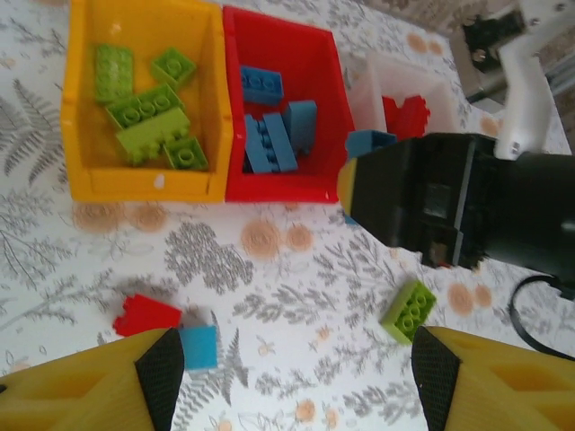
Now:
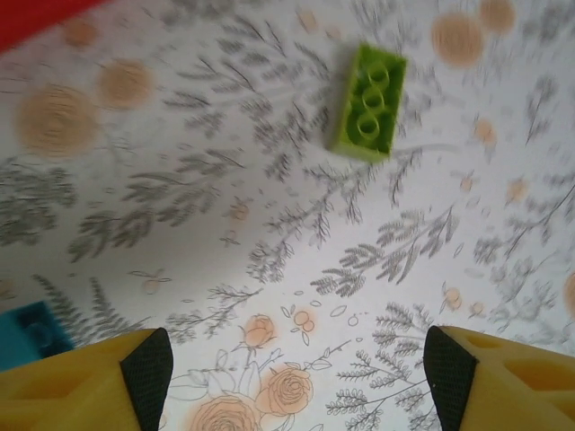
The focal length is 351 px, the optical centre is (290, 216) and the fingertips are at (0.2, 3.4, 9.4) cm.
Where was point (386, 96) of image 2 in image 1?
[421, 312]
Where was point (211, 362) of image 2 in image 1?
[273, 415]
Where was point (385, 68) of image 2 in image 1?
[424, 297]
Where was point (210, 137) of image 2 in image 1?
[326, 286]
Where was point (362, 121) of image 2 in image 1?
[405, 318]
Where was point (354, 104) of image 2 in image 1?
[405, 308]
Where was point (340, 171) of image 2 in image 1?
[381, 338]
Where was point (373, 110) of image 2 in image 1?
[412, 316]
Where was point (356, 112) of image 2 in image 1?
[404, 312]
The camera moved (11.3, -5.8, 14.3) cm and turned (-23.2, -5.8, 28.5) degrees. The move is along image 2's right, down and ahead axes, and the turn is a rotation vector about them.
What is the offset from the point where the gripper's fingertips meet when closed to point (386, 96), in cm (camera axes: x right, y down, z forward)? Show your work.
In image 1: (421, 312)
Lens distortion: small
With the camera's turn undone = (421, 312) rotated by (23.2, 5.8, -28.5) degrees = (460, 86)
Parallax in x = 460 - 386 = 74 px
Pixels from centre = 460 - 290 = 170 px
Depth = (focal length × move right - pixels from centre × move ahead) / parallax = (351 × 11.3 - 170 × 14.3) / 74 = (3966.3 - 2431) / 74 = 1535.3 / 74 = 20.7 cm
Right of the camera = (x - centre x) × depth / focal length = (386 - 290) × 20.7 / 351 = 5.7 cm
Down from the camera = (y - centre y) × depth / focal length = (96 - 216) × 20.7 / 351 = -7.1 cm
Offset = (right, down, depth) - fingertips = (5.7, -7.1, 20.7) - (0.2, 3.4, 9.4) = (5.5, -10.5, 11.3) cm
Is that point where the fingertips would close? no
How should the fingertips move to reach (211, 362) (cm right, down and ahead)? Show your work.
In image 1: (273, 415)
Lens distortion: small
With the camera's turn undone = (273, 415) rotated by (23.2, 5.8, -28.5) degrees = (361, 239)
Parallax in x = 361 - 211 = 150 px
Pixels from centre = 361 - 290 = 71 px
Depth = (focal length × move right - pixels from centre × move ahead) / parallax = (351 × 11.3 - 71 × 14.3) / 150 = (3966.3 - 1015.3) / 150 = 2951 / 150 = 19.7 cm
Right of the camera = (x - centre x) × depth / focal length = (211 - 290) × 19.7 / 351 = -4.4 cm
Down from the camera = (y - centre y) × depth / focal length = (362 - 216) × 19.7 / 351 = 8.2 cm
Offset = (right, down, depth) - fingertips = (-4.4, 8.2, 19.7) - (0.2, 3.4, 9.4) = (-4.6, 4.8, 10.3) cm
Is that point where the fingertips would close? no
